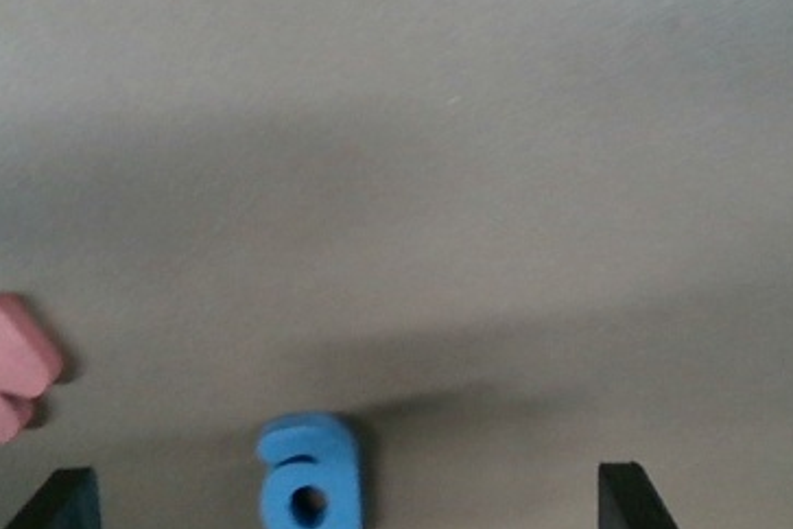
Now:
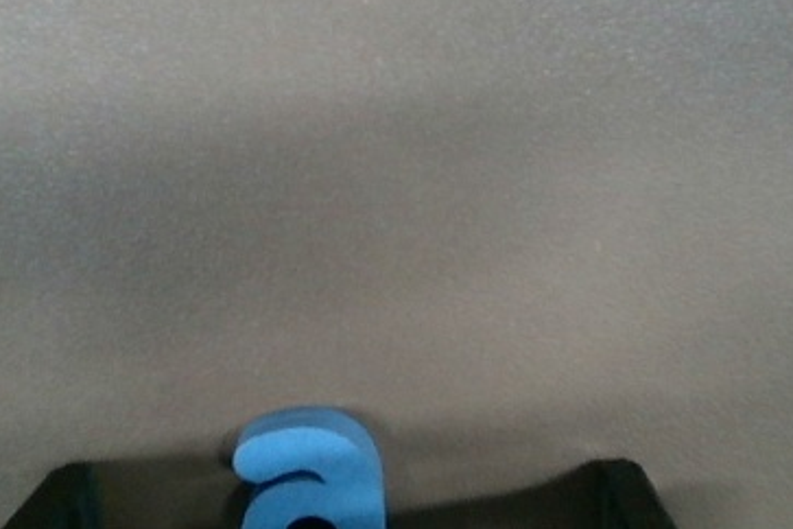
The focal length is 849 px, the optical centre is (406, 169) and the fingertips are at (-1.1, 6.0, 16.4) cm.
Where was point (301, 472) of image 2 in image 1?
[301, 456]
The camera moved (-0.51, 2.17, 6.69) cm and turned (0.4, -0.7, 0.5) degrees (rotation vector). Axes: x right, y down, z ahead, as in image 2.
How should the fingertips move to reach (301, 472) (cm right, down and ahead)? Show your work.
Same point in image 1: (301, 456)
Lens distortion: small, but the shift is too small to rely on once the turn is undone
Estimated depth ~ 13.9 cm
Right of the camera = (x - centre x) * depth / focal length = (301 - 406) * 13.9 / 849 = -1.7 cm
Down from the camera = (y - centre y) * depth / focal length = (472 - 169) * 13.9 / 849 = 5.0 cm
From the fingertips = (right, down, depth) - fingertips = (-1.7, 5.0, 13.9) - (-1.1, 6.0, 16.4) = (-0.6, -1.0, -2.5) cm
Between the fingers? maybe
